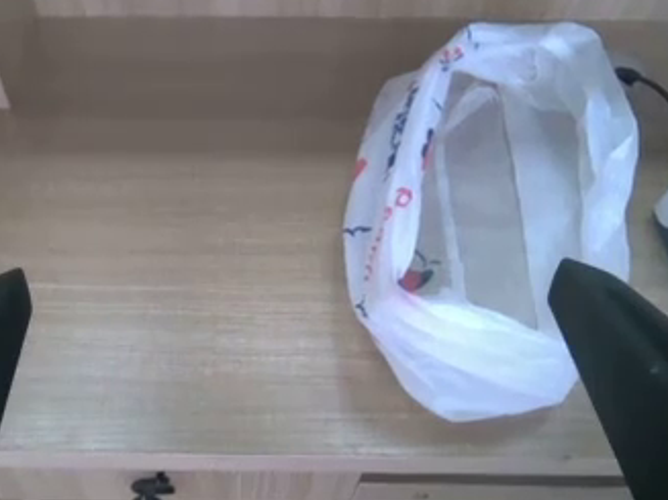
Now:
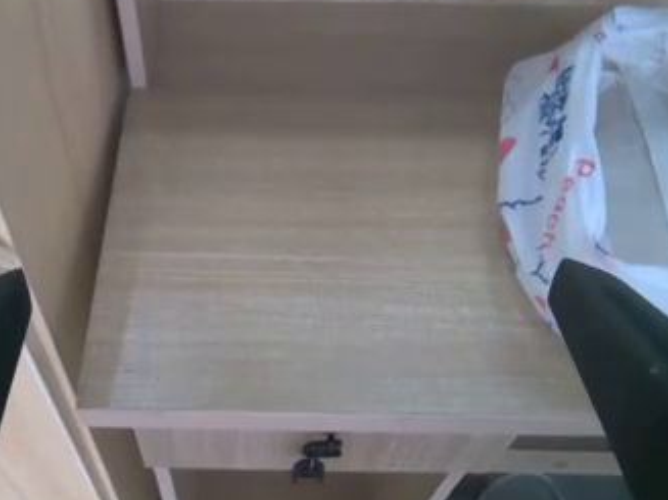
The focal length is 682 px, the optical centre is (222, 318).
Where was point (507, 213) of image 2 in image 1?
[347, 240]
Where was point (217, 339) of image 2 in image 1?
[41, 374]
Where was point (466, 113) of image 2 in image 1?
[335, 132]
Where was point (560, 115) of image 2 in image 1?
[398, 139]
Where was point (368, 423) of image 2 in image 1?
[188, 462]
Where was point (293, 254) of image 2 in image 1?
[132, 283]
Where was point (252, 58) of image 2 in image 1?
[124, 76]
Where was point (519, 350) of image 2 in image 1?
[353, 383]
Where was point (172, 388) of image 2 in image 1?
out of view
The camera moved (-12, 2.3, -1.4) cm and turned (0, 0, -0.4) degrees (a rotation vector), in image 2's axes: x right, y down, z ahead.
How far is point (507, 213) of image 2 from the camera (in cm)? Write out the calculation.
In image 1: (347, 240)
Lens distortion: small
Corrected for the turn = (347, 240) rotated by (0, 0, 0.4) degrees = (348, 241)
Disparity in x = 348 - 507 = -159 px
Pixels from centre = 348 - 222 = 126 px
Depth = (focal length * move right - pixels from centre * move ahead) / disparity = (682 * (-12) - 126 * (-1.4)) / (-159) = (-8184 - (-176.4)) / (-159) = -8007.6 / (-159) = 50.4 cm
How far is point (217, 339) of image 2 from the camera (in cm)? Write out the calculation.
In image 1: (41, 374)
Lens distortion: small
Corrected for the turn = (41, 374) rotated by (0, 0, 0.4) degrees = (41, 373)
Disparity in x = 41 - 217 = -176 px
Pixels from centre = 41 - 222 = -181 px
Depth = (focal length * move right - pixels from centre * move ahead) / disparity = (682 * (-12) - (-181) * (-1.4)) / (-176) = (-8184 - 253.4) / (-176) = -8437.4 / (-176) = 47.9 cm
